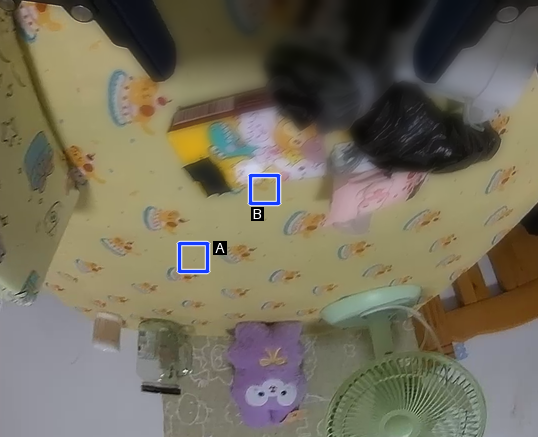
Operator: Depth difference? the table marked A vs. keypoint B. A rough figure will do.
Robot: about 83 millimeters
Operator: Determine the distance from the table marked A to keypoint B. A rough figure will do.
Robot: about 124 millimeters
